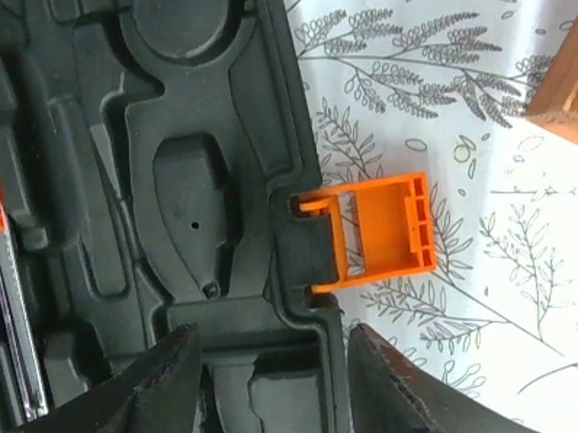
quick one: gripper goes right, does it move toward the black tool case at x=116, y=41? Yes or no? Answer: No
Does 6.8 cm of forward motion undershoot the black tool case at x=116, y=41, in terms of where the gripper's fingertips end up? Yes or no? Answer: Yes
